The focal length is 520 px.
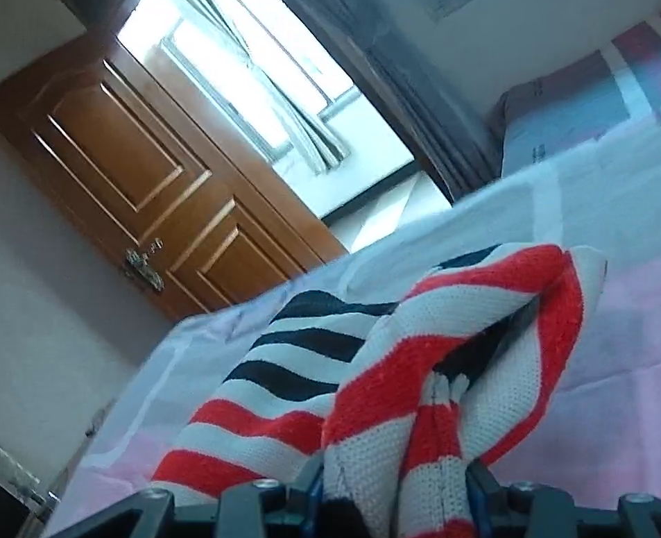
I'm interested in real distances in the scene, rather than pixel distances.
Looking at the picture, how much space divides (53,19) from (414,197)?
8.039ft

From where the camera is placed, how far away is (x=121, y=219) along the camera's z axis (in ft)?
6.382

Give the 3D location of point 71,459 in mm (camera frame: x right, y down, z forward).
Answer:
(-935, 623, 1560)

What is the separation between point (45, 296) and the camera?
5.764 ft

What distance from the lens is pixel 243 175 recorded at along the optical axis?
246.3cm

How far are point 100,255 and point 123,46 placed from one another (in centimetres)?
105.3

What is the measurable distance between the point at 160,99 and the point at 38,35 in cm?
74.6

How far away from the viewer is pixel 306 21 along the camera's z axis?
180.2 centimetres

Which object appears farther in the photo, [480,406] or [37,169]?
[37,169]

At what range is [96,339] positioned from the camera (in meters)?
1.837

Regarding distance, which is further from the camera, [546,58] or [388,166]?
[388,166]

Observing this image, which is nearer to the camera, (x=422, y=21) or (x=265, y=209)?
(x=422, y=21)

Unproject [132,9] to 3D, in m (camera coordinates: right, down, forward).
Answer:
(-1.022, -1.321, 2.225)

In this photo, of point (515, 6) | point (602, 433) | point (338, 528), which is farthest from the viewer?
point (515, 6)

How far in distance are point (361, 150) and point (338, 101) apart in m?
0.419

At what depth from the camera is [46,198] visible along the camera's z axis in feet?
6.144

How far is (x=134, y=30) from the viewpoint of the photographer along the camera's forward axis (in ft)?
7.661

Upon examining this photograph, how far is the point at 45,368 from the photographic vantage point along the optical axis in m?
1.658

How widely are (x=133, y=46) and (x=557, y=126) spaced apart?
203.0 cm

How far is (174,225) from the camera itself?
209.1 centimetres

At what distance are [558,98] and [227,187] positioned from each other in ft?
4.963

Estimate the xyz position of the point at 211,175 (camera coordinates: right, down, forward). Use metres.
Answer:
(-0.552, -0.439, 2.320)

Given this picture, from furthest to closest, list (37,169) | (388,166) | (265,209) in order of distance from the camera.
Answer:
(388,166), (265,209), (37,169)
